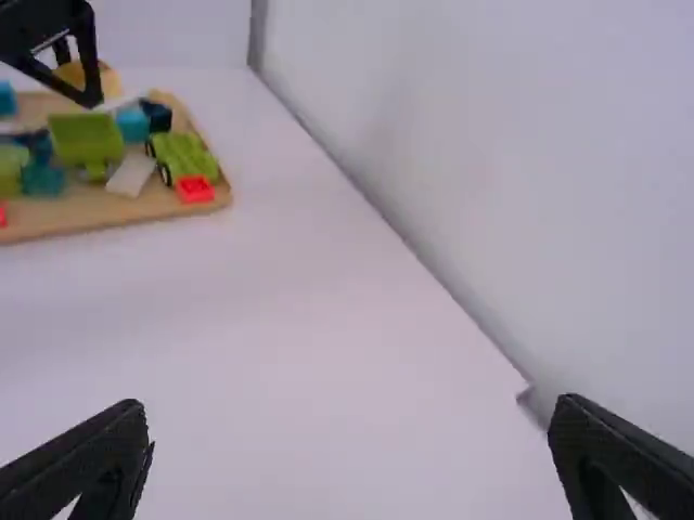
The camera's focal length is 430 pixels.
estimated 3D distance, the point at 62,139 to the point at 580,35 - 49.7 centimeters
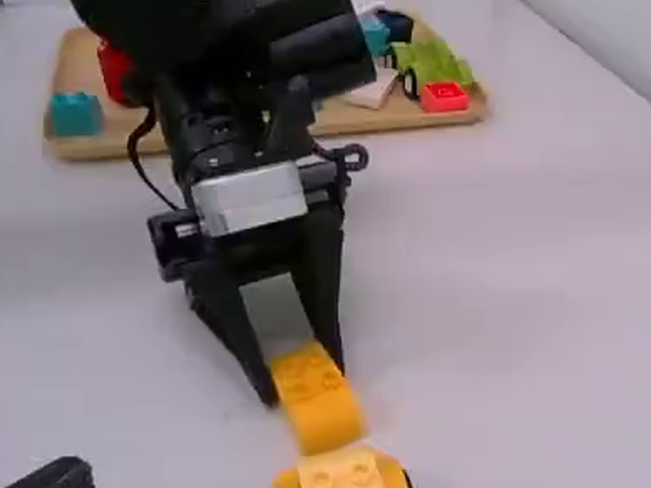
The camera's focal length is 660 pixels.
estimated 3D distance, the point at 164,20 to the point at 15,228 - 21.6 centimeters
